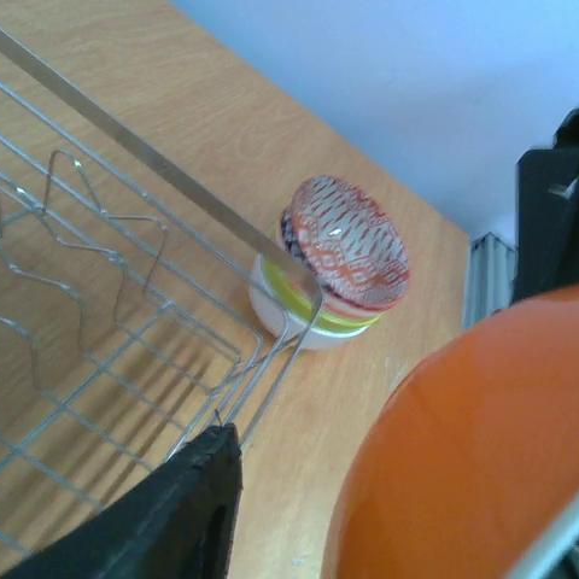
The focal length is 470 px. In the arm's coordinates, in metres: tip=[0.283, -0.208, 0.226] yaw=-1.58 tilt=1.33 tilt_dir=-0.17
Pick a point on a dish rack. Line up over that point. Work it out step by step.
Dish rack: pixel (115, 340)
Where the gripper would land: (349, 453)
Offset right in the picture ≈ -0.056 m
Offset up in the picture ≈ 0.159 m
Picture right, in the arm's axes = (cos(yaw), sin(yaw)) = (cos(-1.58), sin(-1.58)) = (-0.009, -1.000)
Picture up, in the arm's axes = (-sin(yaw), cos(yaw)) = (1.000, -0.009)
Move = offset right * picture right + offset up * picture up = -0.056 * (-0.009, -1.000) + 0.159 * (1.000, -0.009) = (0.160, 0.055) m
Target = tip + move = (0.283, -0.208) + (0.160, 0.055) = (0.443, -0.153) m
Length of the move = sqrt(0.160^2 + 0.055^2) = 0.169 m
Already lined up (within 0.02 m)? 0.169 >= 0.02, so no
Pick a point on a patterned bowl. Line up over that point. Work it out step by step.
Patterned bowl: pixel (351, 244)
Where the gripper would land: (349, 453)
Offset right in the picture ≈ 0.084 m
Offset up in the picture ≈ 0.282 m
Picture right, in the arm's axes = (cos(yaw), sin(yaw)) = (cos(-1.58), sin(-1.58)) = (-0.009, -1.000)
Picture up, in the arm's axes = (-sin(yaw), cos(yaw)) = (1.000, -0.009)
Move = offset right * picture right + offset up * picture up = 0.084 * (-0.009, -1.000) + 0.282 * (1.000, -0.009) = (0.281, -0.087) m
Target = tip + move = (0.283, -0.208) + (0.281, -0.087) = (0.564, -0.295) m
Length of the move = sqrt(0.281^2 + (-0.087)^2) = 0.294 m
Already lined up (within 0.02 m)? 0.294 >= 0.02, so no
